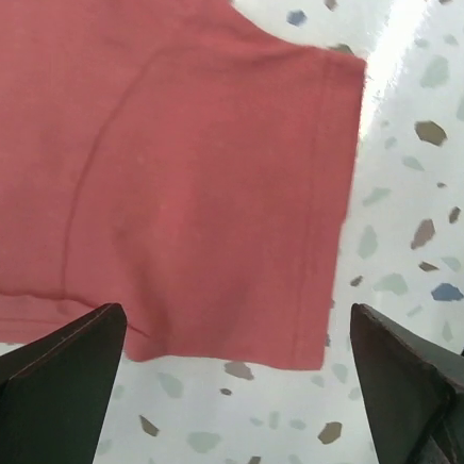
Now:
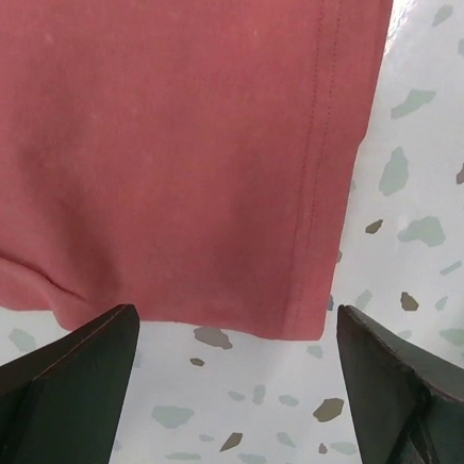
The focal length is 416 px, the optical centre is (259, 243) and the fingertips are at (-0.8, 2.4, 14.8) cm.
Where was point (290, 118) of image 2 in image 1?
[294, 206]
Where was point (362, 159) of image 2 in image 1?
[345, 233]
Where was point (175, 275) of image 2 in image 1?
[212, 319]
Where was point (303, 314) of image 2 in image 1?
[308, 348]
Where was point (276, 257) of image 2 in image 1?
[286, 304]
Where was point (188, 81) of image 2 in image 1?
[228, 185]
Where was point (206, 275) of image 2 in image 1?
[235, 319]
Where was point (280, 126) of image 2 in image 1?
[288, 212]
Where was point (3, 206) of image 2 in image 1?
[95, 270]
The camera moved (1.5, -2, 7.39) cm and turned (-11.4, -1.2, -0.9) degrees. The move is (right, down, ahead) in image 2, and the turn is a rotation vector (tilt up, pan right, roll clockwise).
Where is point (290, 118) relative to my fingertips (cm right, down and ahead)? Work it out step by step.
Match in image 1: (294, 206)
Lens distortion: small
Without the rotation = (294, 206) rotated by (11.4, 1.2, 0.9) degrees = (306, 120)
Shift in x = 306 - 290 = 16 px
Pixels from centre = 306 - 259 = 47 px
Depth = (focal length * move right - pixels from centre * move ahead) / shift = (416 * 1.5 - 47 * 7.39) / 16 = (624 - 347.33) / 16 = 276.67 / 16 = 17.3 cm
Right of the camera = (x - centre x) * depth / focal length = (290 - 259) * 17.3 / 416 = 1.3 cm
Down from the camera = (y - centre y) * depth / focal length = (118 - 243) * 17.3 / 416 = -5.2 cm
From the fingertips = (right, down, depth) - fingertips = (1.3, -5.2, 17.3) - (-0.8, 2.4, 14.8) = (2.1, -7.6, 2.5) cm
Between the fingers? no
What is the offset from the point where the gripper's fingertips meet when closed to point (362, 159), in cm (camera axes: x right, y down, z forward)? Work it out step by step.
Match in image 1: (345, 233)
Lens distortion: small
Without the rotation = (345, 233) rotated by (11.4, 1.2, 0.9) degrees = (357, 150)
Shift in y = 150 - 159 = -9 px, too small to triangulate
Depth ~ 17.5 cm
Right of the camera = (x - centre x) * depth / focal length = (362 - 259) * 17.5 / 416 = 4.3 cm
Down from the camera = (y - centre y) * depth / focal length = (159 - 243) * 17.5 / 416 = -3.5 cm
From the fingertips = (right, down, depth) - fingertips = (4.3, -3.5, 17.5) - (-0.8, 2.4, 14.8) = (5.1, -5.9, 2.7) cm
Between the fingers? no
